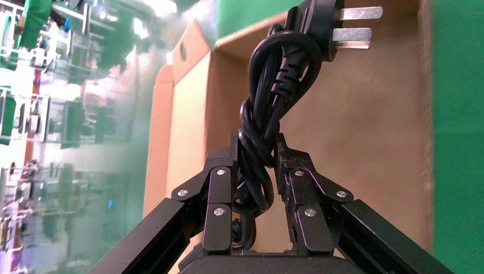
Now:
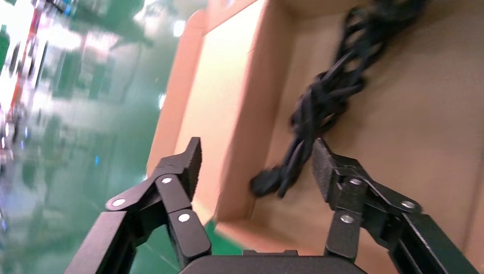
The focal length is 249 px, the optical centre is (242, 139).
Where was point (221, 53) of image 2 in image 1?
[186, 106]
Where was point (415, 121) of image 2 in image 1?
[359, 151]
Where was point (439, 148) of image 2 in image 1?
[385, 175]
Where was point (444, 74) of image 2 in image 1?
[375, 103]
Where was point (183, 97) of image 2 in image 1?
[164, 148]
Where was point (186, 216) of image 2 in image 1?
on the gripper
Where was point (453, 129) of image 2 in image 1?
[392, 156]
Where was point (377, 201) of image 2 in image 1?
on the gripper
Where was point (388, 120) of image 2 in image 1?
[337, 153]
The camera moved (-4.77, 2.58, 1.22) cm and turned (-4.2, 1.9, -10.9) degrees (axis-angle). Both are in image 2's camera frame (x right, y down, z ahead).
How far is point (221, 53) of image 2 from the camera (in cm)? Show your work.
Same point in image 1: (186, 106)
Lens distortion: small
With the camera's turn undone = (186, 106) rotated by (4.2, -1.9, 10.9) degrees = (186, 76)
Shift in x = 186 - 221 = -35 px
Pixels from centre = 186 - 242 = -56 px
Depth = (focal length * move right - pixels from centre * move ahead) / shift = (249 * (-4.77) - (-56) * 1.22) / (-35) = (-1187.73 - (-68.32)) / (-35) = -1119.41 / (-35) = 32.0 cm
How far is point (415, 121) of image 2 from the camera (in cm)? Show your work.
Same point in image 1: (359, 151)
Lens distortion: small
With the camera's turn undone = (359, 151) rotated by (4.2, -1.9, 10.9) degrees = (346, 154)
Shift in x = 346 - 415 = -69 px
Pixels from centre = 346 - 242 = 104 px
Depth = (focal length * move right - pixels from centre * move ahead) / shift = (249 * (-4.77) - 104 * 1.22) / (-69) = (-1187.73 - 126.88) / (-69) = -1314.61 / (-69) = 19.1 cm
